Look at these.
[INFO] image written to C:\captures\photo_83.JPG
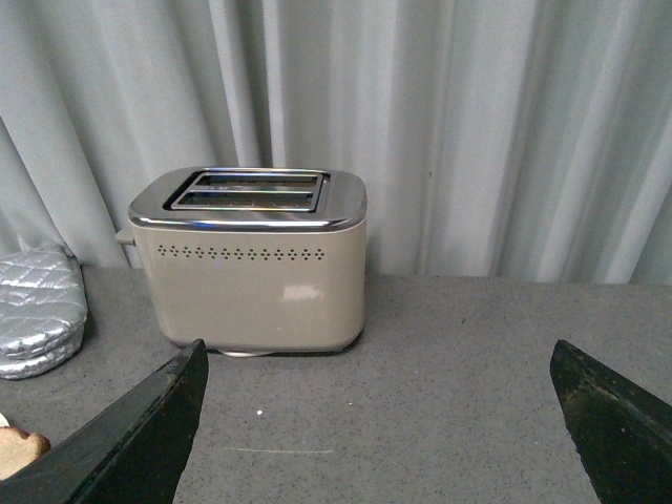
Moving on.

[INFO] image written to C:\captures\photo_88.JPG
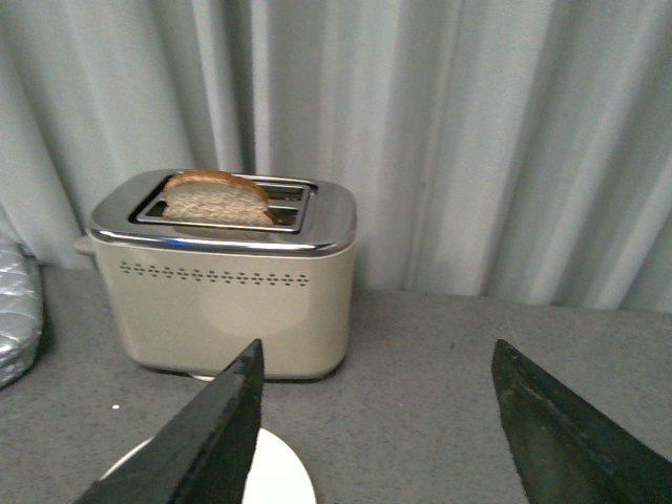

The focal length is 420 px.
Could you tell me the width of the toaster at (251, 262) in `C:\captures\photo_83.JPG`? Probably around 9.3 inches.
